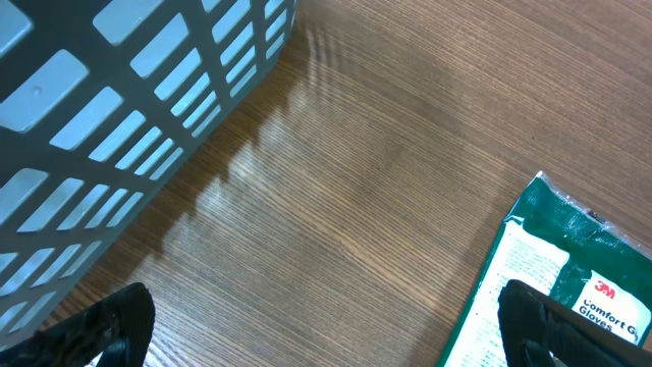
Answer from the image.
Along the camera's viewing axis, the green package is 25.7 centimetres out.
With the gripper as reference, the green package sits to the right.
